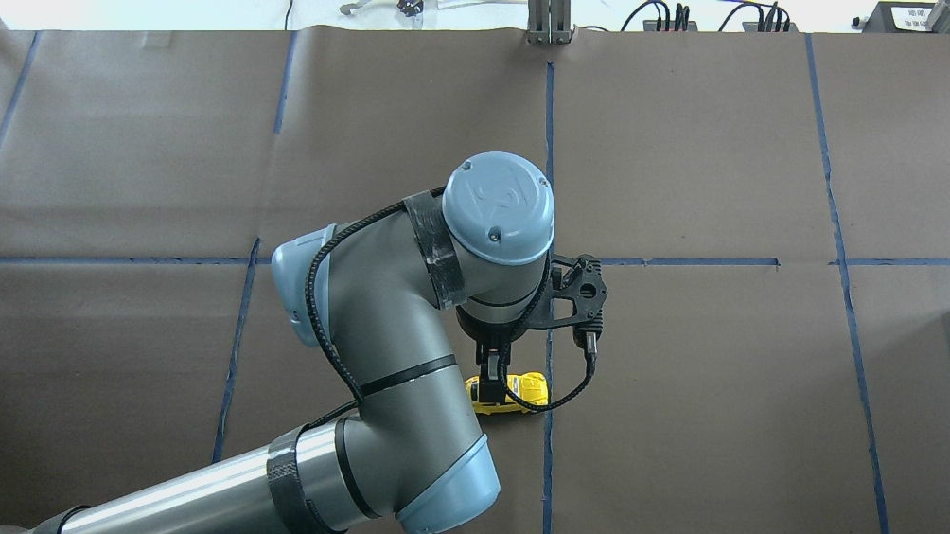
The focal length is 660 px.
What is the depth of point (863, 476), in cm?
79.8
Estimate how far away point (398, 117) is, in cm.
97.9
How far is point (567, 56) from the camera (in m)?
1.022
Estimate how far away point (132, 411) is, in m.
0.818
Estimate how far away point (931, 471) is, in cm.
79.8
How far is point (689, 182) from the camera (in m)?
0.942
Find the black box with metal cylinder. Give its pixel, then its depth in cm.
(910, 16), 109.8 cm
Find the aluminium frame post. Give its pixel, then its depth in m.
(548, 22), 0.992 m
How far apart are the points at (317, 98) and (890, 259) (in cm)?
85.2
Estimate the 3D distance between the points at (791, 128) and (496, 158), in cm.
68.2
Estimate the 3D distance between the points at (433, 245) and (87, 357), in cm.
66.4
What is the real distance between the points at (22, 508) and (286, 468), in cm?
56.8
